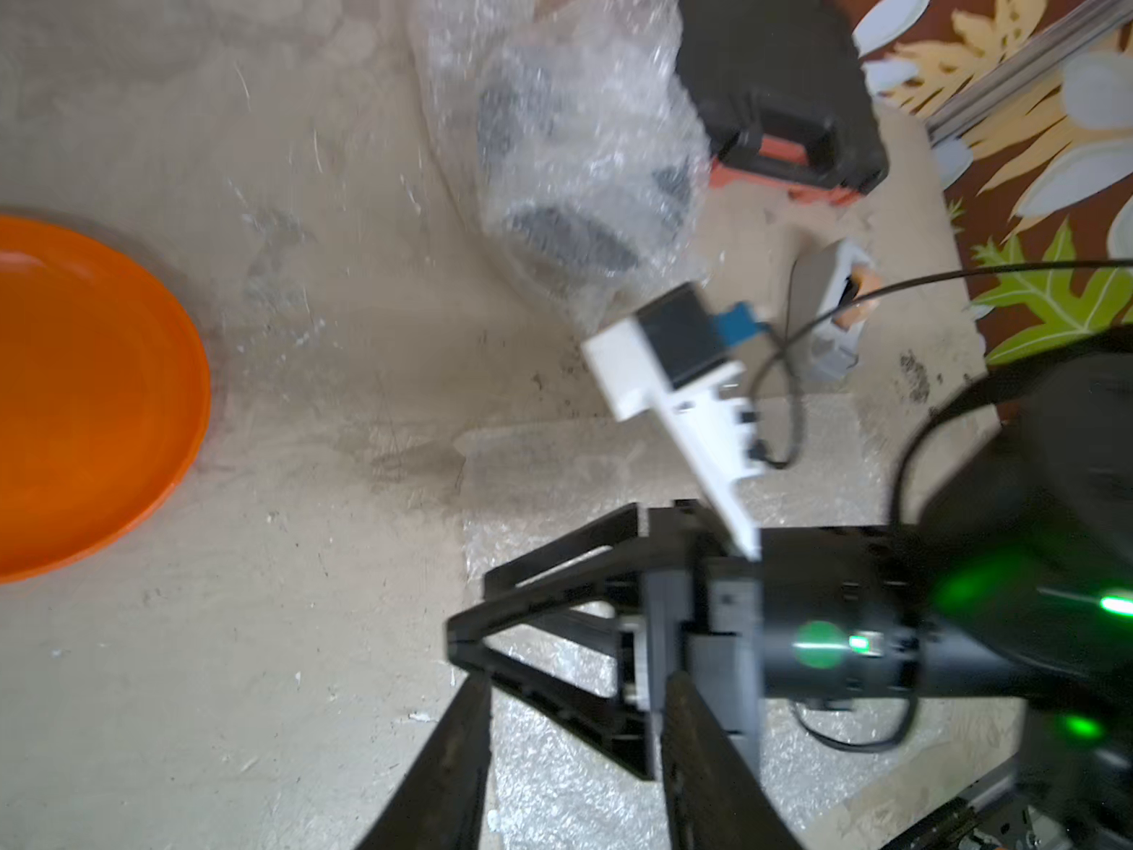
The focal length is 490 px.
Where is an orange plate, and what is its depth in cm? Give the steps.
Position in the image: (29, 399)
Edge pixels: (49, 223), (49, 572)
Size in the image = 572 - 223 = 349 px
Actual size: about 14.8 cm
Depth = focal length * actual size / size in the image = 490 * 14.8 / 349 = 20.8 cm
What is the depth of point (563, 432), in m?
0.335
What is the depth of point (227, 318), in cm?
26.1
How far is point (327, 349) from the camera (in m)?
0.279
